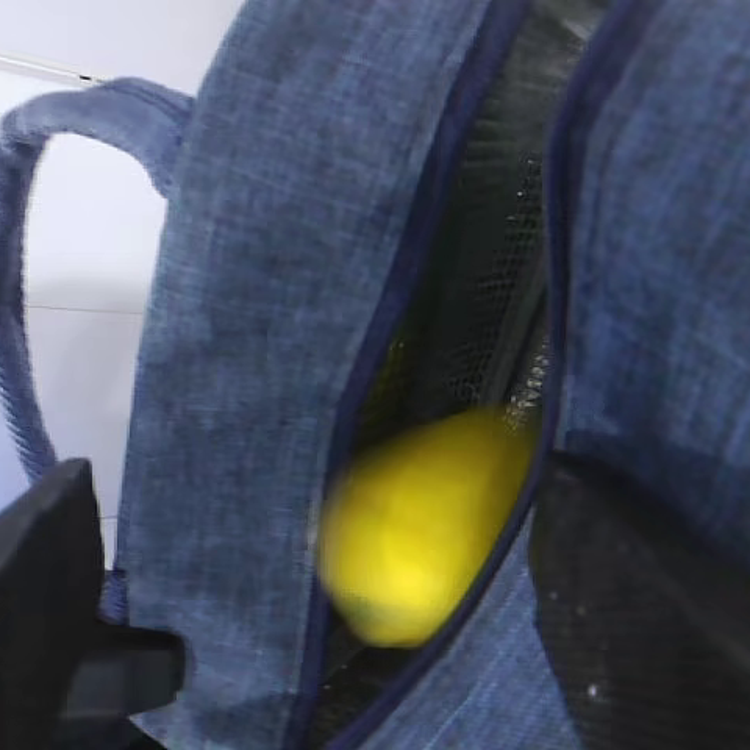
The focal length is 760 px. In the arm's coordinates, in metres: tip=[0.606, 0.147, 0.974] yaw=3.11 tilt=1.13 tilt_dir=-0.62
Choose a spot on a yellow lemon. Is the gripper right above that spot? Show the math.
Yellow lemon: at (419, 524)
Going straight down, the gripper lands at: (396, 501)
Error right in the picture ≈ 0.004 m
Error up in the picture ≈ -0.004 m
Picture right, in the arm's axes = (cos(yaw), sin(yaw)) = (cos(3.11), sin(3.11)) = (-1.000, 0.032)
Picture up, in the arm's axes = (-sin(yaw), cos(yaw)) = (-0.032, -1.000)
Move = error right · picture right + error up · picture up = 0.004 · (-1.000, 0.032) + (-0.004) · (-0.032, -1.000) = (-0.004, 0.004) m
New position = tip + move = (0.606, 0.147) + (-0.004, 0.004) = (0.602, 0.151) m
Distance to move = √((-0.004)² + 0.004²) = 0.006 m
Lined up (within 0.02 m)? 0.006 < 0.02, so yes
